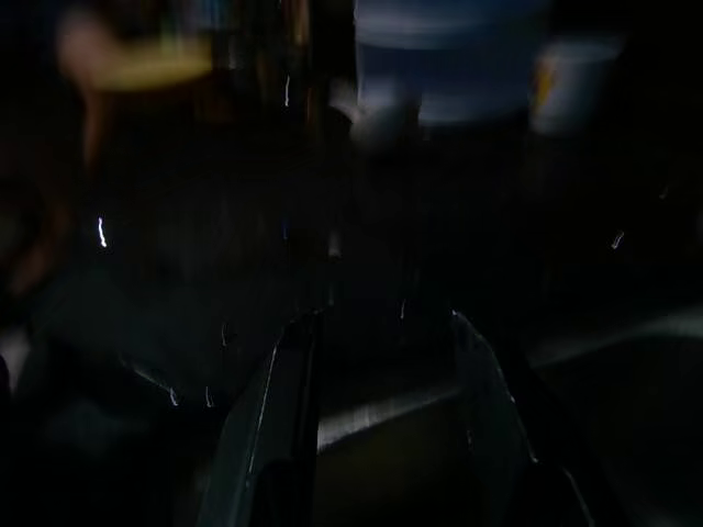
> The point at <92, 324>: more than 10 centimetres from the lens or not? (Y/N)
Y
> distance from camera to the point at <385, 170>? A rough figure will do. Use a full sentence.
The camera is separated from the point at <385, 170> by 40 centimetres.
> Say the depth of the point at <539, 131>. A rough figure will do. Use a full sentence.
The camera is separated from the point at <539, 131> by 45 centimetres.
